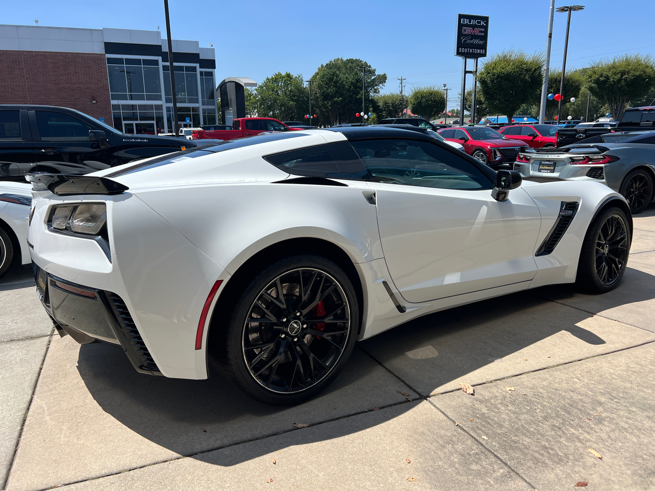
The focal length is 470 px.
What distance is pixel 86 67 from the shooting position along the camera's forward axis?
4050cm

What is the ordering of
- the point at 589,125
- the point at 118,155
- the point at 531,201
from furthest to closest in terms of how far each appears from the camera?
the point at 589,125, the point at 118,155, the point at 531,201

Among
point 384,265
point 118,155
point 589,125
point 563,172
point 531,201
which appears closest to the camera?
point 384,265

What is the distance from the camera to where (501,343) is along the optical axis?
324cm

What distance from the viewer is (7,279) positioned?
4961 millimetres

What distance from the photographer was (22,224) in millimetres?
4645

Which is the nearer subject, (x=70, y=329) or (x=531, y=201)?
(x=70, y=329)

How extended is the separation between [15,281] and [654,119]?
15912mm

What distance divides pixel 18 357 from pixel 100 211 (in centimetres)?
161

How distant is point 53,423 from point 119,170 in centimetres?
143

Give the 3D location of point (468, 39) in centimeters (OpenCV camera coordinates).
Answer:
(1247, -1825, 4138)

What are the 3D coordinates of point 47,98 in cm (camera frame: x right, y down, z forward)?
(-2408, -1265, 4009)

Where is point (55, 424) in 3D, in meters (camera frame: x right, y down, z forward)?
(-1.37, 0.90, 2.36)

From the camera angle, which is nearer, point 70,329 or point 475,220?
point 70,329

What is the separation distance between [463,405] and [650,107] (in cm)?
1508

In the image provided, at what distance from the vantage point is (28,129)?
7176 mm

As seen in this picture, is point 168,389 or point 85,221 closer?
point 85,221

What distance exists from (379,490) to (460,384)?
100cm

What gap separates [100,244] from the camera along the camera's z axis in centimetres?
213

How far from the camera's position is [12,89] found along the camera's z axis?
128ft

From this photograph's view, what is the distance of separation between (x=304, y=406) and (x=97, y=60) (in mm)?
46500

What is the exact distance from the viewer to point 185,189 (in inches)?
85.0

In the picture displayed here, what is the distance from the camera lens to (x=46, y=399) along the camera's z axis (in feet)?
8.46
